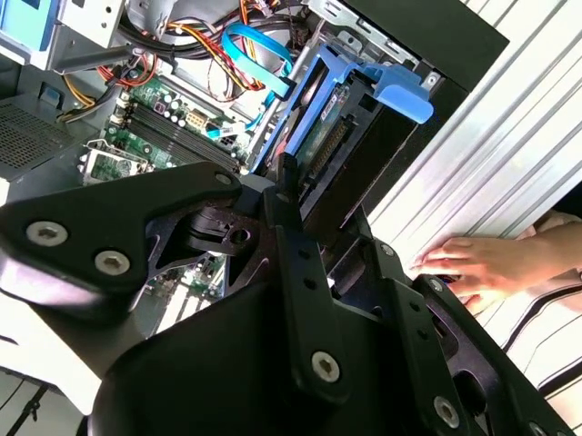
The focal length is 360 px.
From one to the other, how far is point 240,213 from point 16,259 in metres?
0.06

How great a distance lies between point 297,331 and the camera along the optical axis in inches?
2.74

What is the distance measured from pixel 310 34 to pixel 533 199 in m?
0.34

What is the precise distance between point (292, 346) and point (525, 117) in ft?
1.47

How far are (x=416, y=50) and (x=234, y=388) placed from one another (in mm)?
221

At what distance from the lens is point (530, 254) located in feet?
1.54

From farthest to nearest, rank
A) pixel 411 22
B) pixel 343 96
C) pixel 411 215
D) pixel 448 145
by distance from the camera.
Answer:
pixel 411 215, pixel 448 145, pixel 411 22, pixel 343 96

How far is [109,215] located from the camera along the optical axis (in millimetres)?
77

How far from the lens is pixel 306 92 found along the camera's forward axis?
6.87 inches

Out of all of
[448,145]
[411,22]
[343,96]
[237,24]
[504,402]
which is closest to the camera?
[504,402]

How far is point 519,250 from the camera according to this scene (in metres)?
0.47

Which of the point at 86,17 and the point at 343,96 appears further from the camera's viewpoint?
the point at 86,17

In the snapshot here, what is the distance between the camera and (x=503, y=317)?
0.58 metres

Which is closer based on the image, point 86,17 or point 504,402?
point 504,402

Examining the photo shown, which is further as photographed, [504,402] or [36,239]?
[504,402]

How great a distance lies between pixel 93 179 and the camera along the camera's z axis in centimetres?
42.2

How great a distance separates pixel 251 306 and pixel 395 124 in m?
0.07

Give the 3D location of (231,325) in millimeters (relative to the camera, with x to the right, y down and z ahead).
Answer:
(-12, 22, 73)

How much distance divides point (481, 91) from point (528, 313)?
0.40 m

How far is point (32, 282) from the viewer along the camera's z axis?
0.202ft

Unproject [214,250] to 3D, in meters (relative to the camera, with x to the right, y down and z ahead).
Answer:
(-0.025, 0.011, 0.117)

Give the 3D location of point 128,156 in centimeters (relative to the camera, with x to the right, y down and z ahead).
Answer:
(-18.8, -7.0, 41.8)

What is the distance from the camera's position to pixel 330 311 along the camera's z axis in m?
0.08
